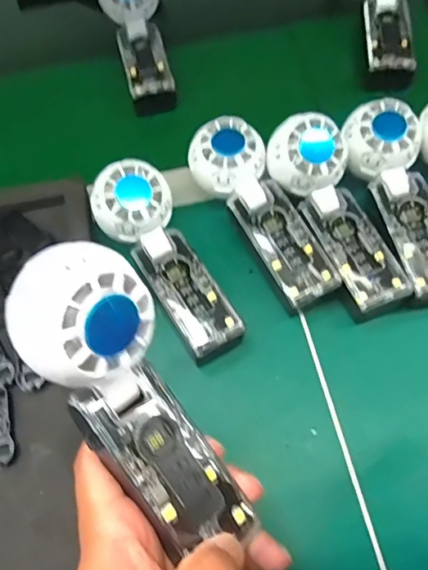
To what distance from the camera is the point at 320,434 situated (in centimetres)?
34.9

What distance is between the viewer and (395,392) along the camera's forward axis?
0.365m

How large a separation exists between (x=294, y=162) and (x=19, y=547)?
1.120 ft

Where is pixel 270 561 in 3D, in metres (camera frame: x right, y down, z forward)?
(0.026, 0.128, 0.221)

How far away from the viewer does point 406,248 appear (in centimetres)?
38.9

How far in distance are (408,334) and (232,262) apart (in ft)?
0.492

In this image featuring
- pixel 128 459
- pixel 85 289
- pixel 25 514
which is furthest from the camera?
pixel 25 514

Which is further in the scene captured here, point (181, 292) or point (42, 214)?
point (42, 214)

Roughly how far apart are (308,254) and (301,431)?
5.27 inches

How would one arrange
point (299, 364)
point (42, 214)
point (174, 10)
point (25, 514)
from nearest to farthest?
point (25, 514) → point (299, 364) → point (42, 214) → point (174, 10)

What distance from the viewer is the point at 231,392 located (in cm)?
36.6

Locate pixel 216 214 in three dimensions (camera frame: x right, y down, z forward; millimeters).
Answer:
(2, -62, 442)

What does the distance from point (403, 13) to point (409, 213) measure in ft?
0.848

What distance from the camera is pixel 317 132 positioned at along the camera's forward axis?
0.395 m

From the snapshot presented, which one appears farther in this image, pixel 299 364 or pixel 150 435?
pixel 299 364

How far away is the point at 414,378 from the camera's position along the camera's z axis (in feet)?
1.217

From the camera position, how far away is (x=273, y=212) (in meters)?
0.401

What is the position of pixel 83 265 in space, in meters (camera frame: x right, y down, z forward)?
(-0.055, -0.008, 0.205)

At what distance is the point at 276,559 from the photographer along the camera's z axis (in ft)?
0.724

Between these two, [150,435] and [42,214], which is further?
[42,214]

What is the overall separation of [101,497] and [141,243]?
218 millimetres

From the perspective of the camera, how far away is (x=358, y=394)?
363 mm

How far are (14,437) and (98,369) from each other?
0.174 m
